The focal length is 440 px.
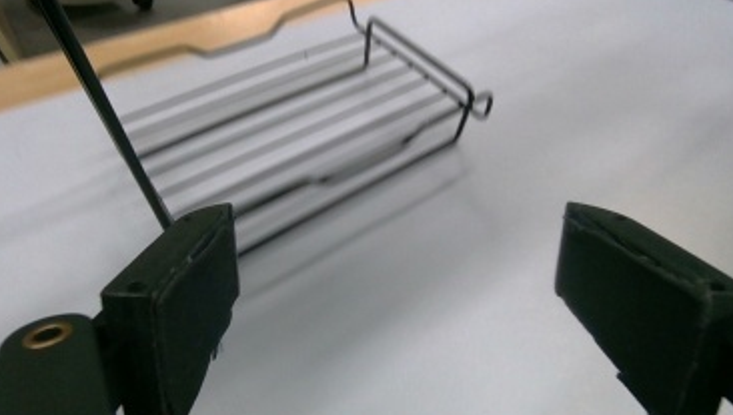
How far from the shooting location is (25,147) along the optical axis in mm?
283

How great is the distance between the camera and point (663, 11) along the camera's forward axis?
1.540ft

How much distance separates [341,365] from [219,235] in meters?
0.147

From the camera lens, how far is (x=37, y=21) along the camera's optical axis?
4.714 ft

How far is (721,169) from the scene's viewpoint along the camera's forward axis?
31.6cm

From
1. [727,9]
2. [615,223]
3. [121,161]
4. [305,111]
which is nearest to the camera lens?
[615,223]

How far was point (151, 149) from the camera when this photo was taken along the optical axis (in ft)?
0.952

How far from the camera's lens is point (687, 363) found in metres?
0.064

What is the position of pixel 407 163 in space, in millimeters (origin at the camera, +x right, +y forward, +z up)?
(28, 298, 30)

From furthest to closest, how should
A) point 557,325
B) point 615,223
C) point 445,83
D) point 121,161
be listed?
point 445,83 → point 121,161 → point 557,325 → point 615,223

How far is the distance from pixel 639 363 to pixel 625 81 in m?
0.379

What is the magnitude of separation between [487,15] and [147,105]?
1.094 feet

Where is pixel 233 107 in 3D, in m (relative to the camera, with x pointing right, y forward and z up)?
(-0.100, 0.323, 0.075)

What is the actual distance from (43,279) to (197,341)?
21.0cm

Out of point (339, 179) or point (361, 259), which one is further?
point (339, 179)

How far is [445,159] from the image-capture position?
0.996ft

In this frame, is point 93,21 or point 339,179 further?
point 93,21

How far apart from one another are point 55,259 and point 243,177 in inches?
4.49

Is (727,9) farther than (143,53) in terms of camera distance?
Yes

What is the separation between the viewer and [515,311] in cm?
23.4

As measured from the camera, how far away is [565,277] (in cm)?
9.1

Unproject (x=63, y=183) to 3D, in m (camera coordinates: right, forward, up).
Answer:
(-0.192, 0.266, 0.015)

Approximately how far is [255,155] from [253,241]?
71 millimetres
